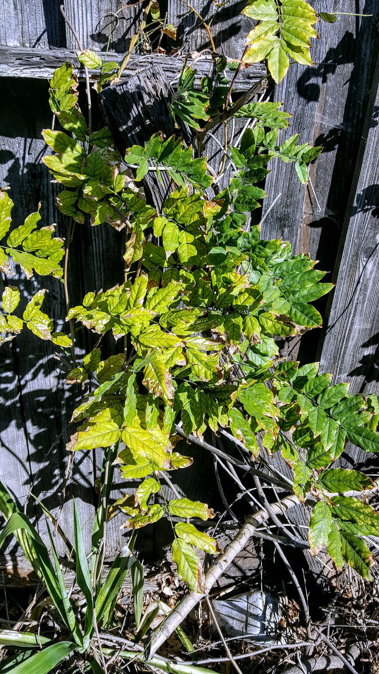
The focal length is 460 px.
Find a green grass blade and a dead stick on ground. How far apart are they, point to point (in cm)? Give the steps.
Green grass blade: at (83, 575), depth ~ 97.4 cm
Dead stick on ground: at (214, 575), depth ~ 100.9 cm
Offset across the image ~ 28.1 cm
Depth offset = 100.9 - 97.4 = 3.5 cm
Distance = sqrt(offset across the image**2 + depth offset**2) = sqrt(28.1**2 + 3.5**2) = 28.3 cm
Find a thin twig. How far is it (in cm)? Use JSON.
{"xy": [66, 290], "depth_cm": 102.5}
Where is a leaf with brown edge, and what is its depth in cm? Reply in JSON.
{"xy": [94, 437], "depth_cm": 80.8}
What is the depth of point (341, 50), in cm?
102.9
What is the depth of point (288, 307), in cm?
81.8
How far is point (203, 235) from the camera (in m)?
0.838
